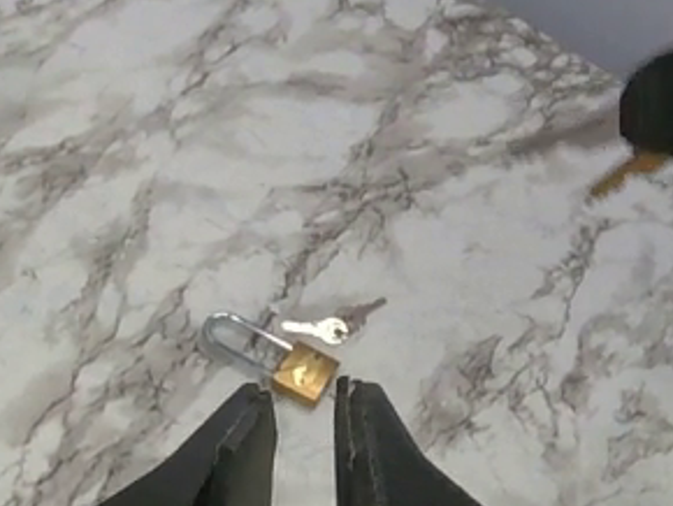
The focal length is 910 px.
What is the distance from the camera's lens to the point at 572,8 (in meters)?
0.767

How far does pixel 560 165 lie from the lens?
2.095 ft

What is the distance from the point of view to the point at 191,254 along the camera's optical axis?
0.518 m

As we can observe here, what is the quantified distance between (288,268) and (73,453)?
0.538 ft

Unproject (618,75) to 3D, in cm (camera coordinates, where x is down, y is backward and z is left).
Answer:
(-15.0, -77.2, -23.9)

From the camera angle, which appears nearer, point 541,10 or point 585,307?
point 585,307

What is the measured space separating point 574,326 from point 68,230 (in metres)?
0.300

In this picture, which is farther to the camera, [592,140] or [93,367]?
[592,140]

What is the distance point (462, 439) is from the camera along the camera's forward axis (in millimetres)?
474

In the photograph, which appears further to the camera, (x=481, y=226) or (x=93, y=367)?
(x=481, y=226)

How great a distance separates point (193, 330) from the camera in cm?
48.5

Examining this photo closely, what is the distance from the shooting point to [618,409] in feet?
1.666

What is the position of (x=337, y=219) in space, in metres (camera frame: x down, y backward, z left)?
(-0.020, -0.560, -0.001)

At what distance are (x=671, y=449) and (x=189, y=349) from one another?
0.886 ft

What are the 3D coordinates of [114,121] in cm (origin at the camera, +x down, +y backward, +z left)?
(-8.2, -57.6, 13.9)

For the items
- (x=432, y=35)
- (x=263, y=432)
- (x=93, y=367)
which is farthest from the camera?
(x=432, y=35)

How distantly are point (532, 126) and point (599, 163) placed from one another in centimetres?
5.5

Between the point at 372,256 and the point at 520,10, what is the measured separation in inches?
14.13

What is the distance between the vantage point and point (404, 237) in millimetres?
561

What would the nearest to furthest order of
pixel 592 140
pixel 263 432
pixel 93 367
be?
pixel 263 432 → pixel 93 367 → pixel 592 140

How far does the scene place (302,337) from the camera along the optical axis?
1.625 ft

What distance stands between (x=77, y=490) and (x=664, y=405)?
0.325 meters

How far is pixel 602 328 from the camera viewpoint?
1.791ft
